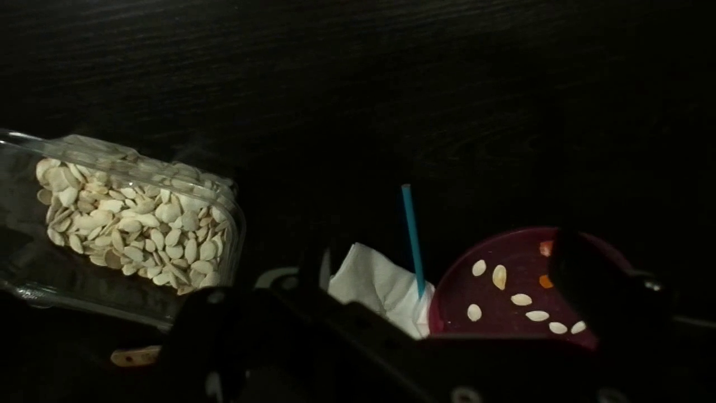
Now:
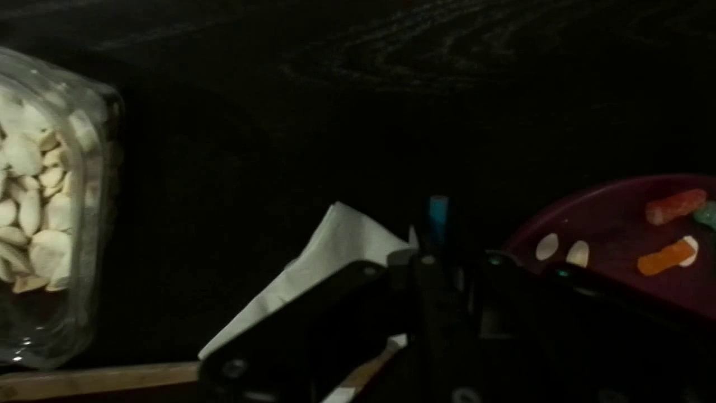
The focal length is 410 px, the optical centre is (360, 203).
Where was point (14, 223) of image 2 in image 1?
[182, 256]
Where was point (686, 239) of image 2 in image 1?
hidden
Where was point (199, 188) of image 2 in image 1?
[276, 233]
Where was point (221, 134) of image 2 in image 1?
[290, 203]
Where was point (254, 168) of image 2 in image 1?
[308, 222]
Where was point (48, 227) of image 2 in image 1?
[199, 259]
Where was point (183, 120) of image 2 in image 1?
[269, 196]
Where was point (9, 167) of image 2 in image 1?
[182, 227]
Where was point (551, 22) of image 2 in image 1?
[478, 142]
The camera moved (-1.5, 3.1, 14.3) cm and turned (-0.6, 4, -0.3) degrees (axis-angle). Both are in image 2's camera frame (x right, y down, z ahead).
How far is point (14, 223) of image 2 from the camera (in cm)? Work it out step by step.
Same point in image 1: (182, 256)
Lens distortion: small
Without the rotation = (182, 256) rotated by (0.6, -4, 0.3) degrees = (147, 252)
Shift in x = 147 - 14 = 133 px
Pixels from centre = 147 - 360 = -213 px
Depth = (focal length * move right - pixels from centre * move ahead) / shift = (410 * (-1.5) - (-213) * 14.3) / 133 = (-615 - (-3045.9)) / 133 = 2430.9 / 133 = 18.3 cm
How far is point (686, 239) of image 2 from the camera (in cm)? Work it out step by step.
Same point in image 1: hidden, so can't triangulate
Depth: about 23.2 cm
